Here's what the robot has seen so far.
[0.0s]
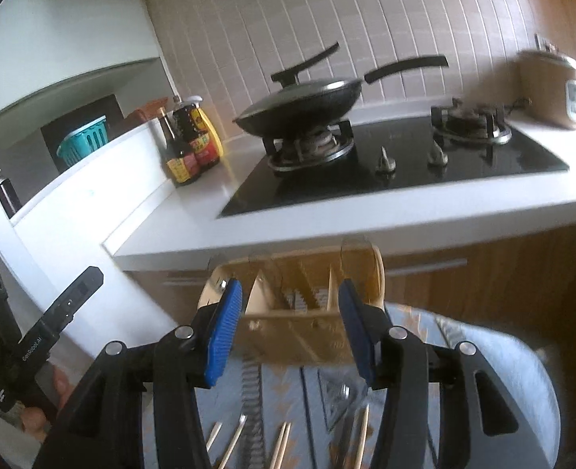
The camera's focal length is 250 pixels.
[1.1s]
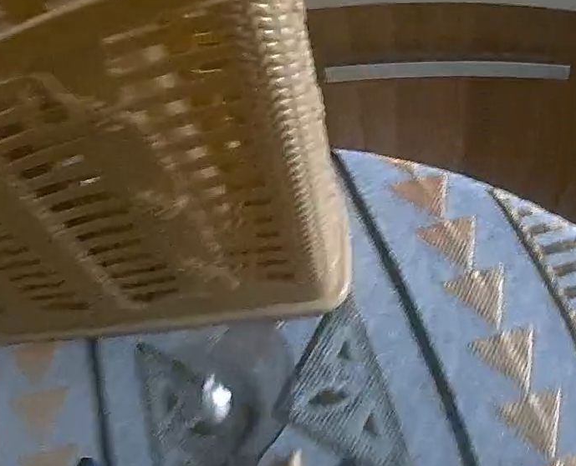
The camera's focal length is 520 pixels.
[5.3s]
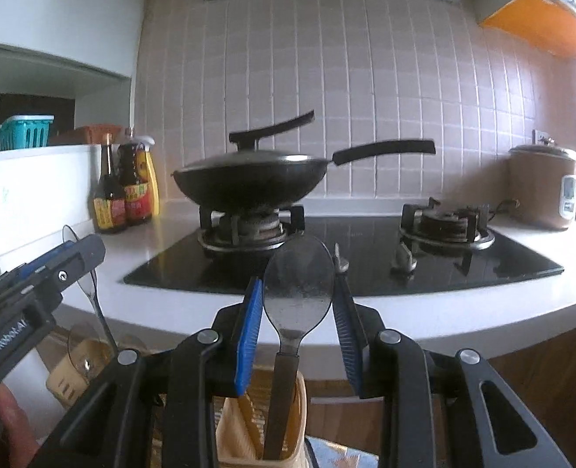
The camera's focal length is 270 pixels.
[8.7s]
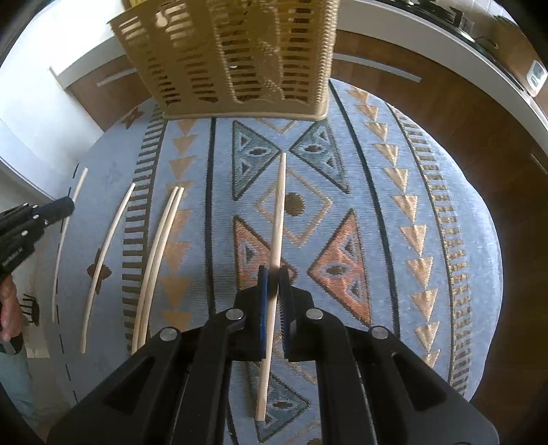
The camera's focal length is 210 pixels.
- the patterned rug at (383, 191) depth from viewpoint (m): 0.15
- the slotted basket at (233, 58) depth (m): 0.12
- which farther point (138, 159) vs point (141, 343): point (138, 159)
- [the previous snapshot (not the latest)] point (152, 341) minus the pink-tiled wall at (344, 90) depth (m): -0.44
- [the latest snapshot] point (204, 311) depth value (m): 0.14
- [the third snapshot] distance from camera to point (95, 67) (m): 0.54
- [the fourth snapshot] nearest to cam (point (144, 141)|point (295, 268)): point (295, 268)
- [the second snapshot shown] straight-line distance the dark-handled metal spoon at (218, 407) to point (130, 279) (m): 0.06
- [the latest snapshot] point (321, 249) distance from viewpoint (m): 0.14
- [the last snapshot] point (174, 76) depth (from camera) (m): 0.14
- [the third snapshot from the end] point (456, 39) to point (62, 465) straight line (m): 0.28
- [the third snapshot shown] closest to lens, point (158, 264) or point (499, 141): point (158, 264)
